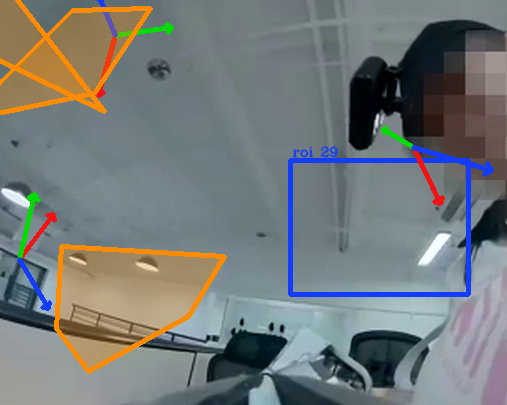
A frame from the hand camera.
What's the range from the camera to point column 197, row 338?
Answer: 503 centimetres
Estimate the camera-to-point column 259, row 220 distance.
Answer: 486 centimetres
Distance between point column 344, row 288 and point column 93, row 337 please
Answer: 504 centimetres
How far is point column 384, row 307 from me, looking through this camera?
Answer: 450 centimetres
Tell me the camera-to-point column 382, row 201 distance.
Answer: 364 centimetres
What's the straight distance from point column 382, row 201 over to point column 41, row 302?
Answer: 763 centimetres
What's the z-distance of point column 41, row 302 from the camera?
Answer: 475 centimetres
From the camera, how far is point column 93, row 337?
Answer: 63 centimetres
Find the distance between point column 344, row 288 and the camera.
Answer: 483 centimetres
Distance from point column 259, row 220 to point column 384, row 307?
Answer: 317 centimetres
